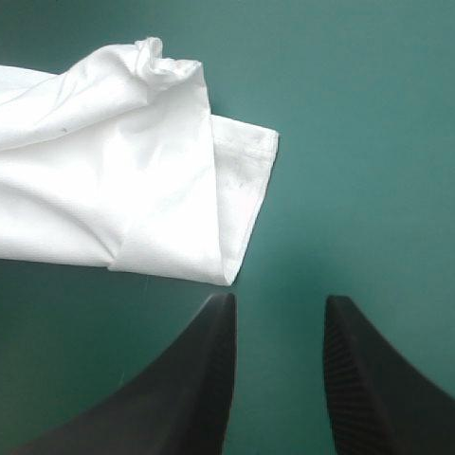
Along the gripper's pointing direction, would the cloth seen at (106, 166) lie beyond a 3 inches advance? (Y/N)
Y
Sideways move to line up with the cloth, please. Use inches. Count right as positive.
-4.4
